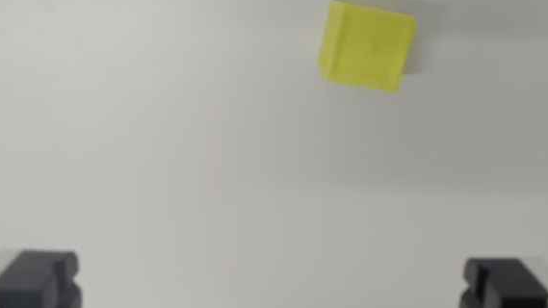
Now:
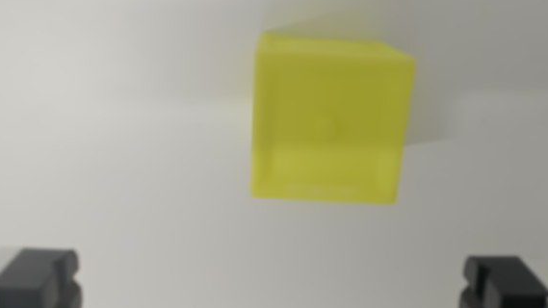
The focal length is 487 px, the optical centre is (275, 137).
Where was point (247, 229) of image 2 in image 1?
[304, 115]
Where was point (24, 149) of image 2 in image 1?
[187, 50]
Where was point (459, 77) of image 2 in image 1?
[435, 39]
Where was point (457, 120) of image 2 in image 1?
[431, 64]
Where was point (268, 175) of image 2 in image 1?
[336, 69]
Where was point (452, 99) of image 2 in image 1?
[429, 52]
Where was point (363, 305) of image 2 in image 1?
[363, 170]
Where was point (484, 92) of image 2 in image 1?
[447, 50]
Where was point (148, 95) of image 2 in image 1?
[264, 28]
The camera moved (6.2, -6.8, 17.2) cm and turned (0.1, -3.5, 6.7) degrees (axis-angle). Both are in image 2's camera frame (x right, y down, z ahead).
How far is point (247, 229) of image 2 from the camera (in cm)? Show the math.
Match in image 1: (304, 115)
Lens distortion: small
With the camera's turn undone = (304, 115) rotated by (-0.1, 3.5, -6.7) degrees = (331, 111)
Disparity in y = 111 - 229 = -118 px
Pixels from centre = 111 - 137 = -26 px
Depth = (focal length * move down - pixels from centre * move ahead) / disparity = (487 * (-6.8) - (-26) * 17.2) / (-118) = (-3311.6 - (-447.2)) / (-118) = -2864.4 / (-118) = 24.3 cm
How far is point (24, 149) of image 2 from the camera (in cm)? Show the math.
Match in image 1: (187, 50)
Lens distortion: small
With the camera's turn undone = (187, 50) rotated by (-0.1, 3.5, -6.7) degrees = (208, 61)
Disparity in x = 208 - 24 = 184 px
Pixels from centre = 208 - 275 = -67 px
Depth = (focal length * move right - pixels from centre * move ahead) / disparity = (487 * 6.2 - (-67) * 17.2) / 184 = (3019.4 - (-1152.4)) / 184 = 4171.8 / 184 = 22.7 cm
